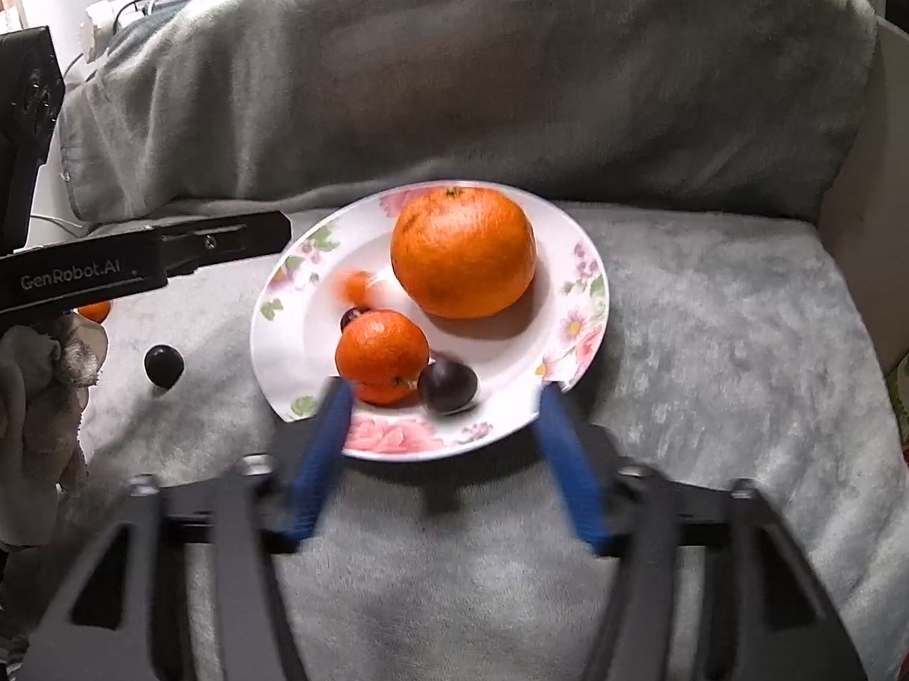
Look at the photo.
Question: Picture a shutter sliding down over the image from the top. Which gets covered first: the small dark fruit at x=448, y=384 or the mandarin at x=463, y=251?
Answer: the mandarin

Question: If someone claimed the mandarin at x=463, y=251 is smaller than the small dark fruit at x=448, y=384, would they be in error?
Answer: yes

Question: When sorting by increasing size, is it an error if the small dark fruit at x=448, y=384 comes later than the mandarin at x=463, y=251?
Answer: yes

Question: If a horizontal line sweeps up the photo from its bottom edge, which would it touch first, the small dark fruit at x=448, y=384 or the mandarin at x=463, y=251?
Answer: the small dark fruit

